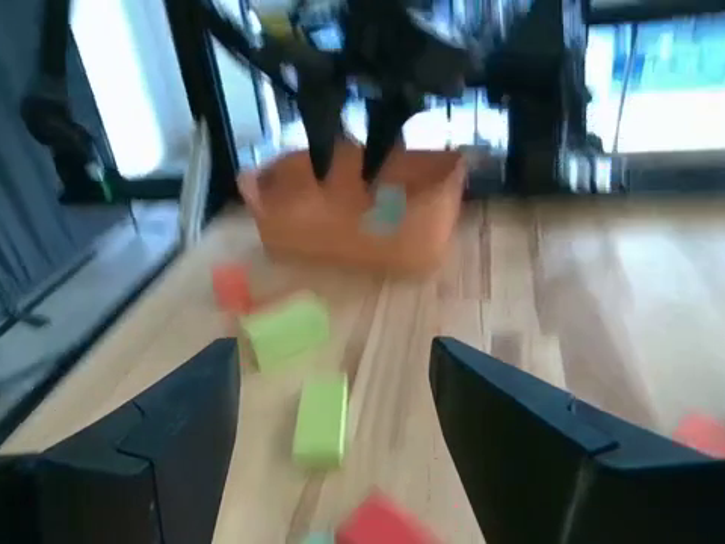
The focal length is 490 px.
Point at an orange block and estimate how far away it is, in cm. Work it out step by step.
Location: (230, 274)
Edge pixels: (227, 265), (235, 311)
Span in pixels = √((235 − 227)² + (311 − 265)²) = 47 px
Physical span ≈ 4.1 cm
Depth = focal length × physical span / span in pixels = 490 × 4.1 / 47 = 42.7 cm
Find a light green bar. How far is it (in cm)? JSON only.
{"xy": [317, 443], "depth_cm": 27.9}
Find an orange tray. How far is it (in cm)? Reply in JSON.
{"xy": [411, 250], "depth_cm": 41.9}
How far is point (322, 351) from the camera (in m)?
0.367
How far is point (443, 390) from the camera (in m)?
0.097
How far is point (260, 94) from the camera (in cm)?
62.2
